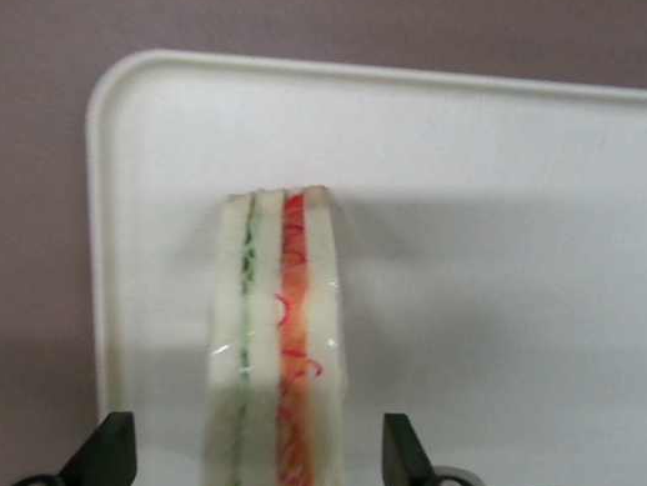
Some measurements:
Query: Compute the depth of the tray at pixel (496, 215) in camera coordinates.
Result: Approximately 24.1 cm.
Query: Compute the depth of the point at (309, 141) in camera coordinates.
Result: Approximately 22.7 cm.
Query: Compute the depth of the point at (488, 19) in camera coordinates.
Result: Approximately 22.3 cm.
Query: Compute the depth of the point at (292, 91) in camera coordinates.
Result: Approximately 22.2 cm.
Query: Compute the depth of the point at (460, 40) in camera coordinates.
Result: Approximately 22.4 cm.
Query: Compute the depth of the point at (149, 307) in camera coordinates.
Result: Approximately 23.9 cm.
